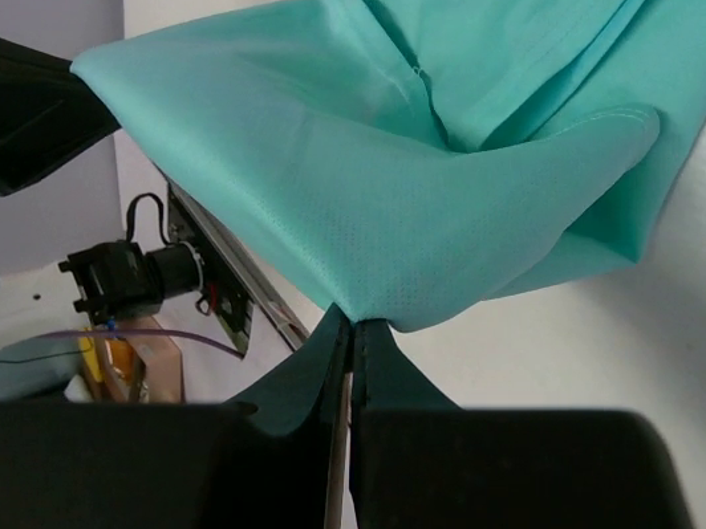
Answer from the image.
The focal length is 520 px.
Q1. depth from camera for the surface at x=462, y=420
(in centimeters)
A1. Approximately 3.3 cm

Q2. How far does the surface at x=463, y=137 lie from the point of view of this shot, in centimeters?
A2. Approximately 27.2 cm

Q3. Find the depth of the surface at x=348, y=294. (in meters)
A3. Approximately 0.135 m

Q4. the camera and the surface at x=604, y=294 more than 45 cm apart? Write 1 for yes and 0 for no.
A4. 0

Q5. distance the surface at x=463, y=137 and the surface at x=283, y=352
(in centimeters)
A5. Approximately 35.1 cm

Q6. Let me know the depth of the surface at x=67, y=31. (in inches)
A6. Approximately 26.9 in

